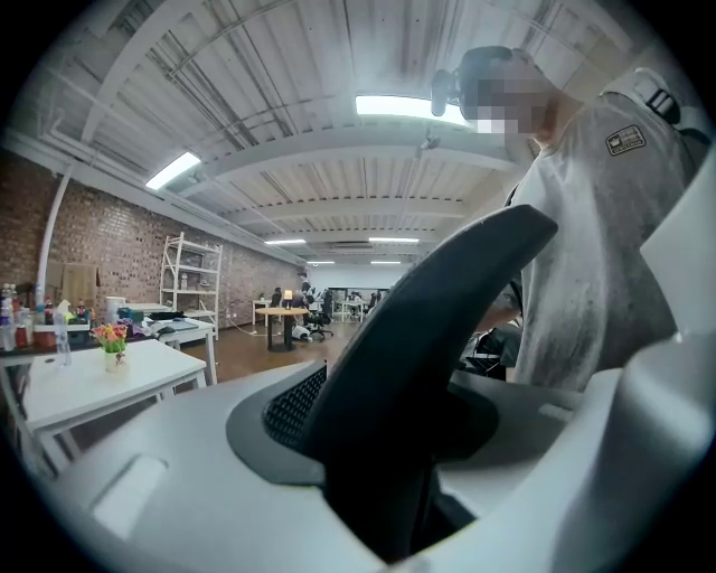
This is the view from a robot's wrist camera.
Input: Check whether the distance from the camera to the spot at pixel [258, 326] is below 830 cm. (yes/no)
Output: yes
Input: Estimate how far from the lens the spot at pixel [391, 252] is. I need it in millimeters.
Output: about 4702 mm
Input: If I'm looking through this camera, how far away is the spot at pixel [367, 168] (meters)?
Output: about 2.256 m
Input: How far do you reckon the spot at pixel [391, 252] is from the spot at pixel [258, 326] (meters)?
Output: about 4.415 m
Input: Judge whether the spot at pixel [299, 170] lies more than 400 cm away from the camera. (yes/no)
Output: no
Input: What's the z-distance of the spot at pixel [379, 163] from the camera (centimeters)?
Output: about 214.3 cm
